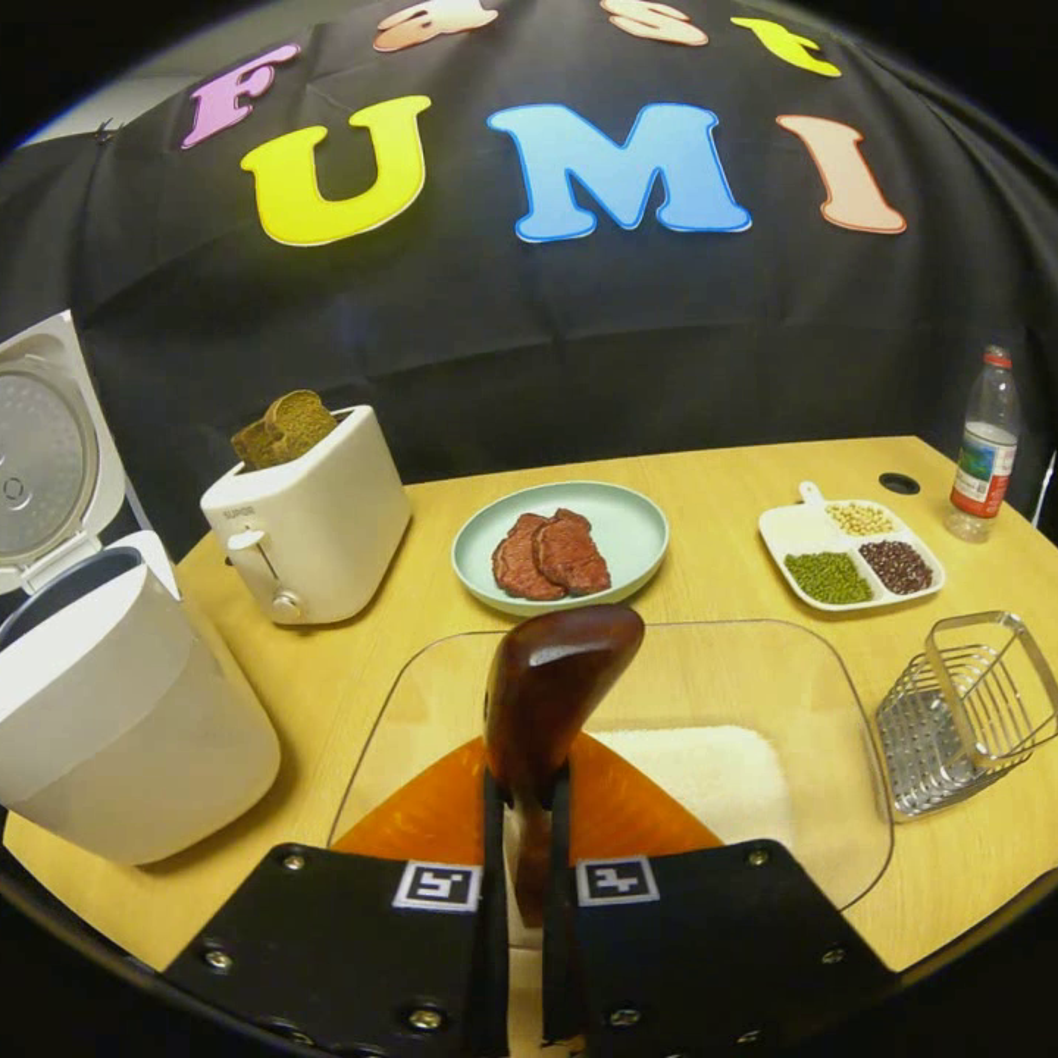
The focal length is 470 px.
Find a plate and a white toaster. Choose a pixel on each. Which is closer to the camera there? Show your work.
Plate: at (626, 519), depth ≈ 49.0 cm
White toaster: at (306, 516), depth ≈ 36.5 cm
Depths: 36.5 < 49.0
Answer: white toaster
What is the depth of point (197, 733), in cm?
19.5
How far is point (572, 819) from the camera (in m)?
0.089
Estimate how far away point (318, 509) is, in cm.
37.5
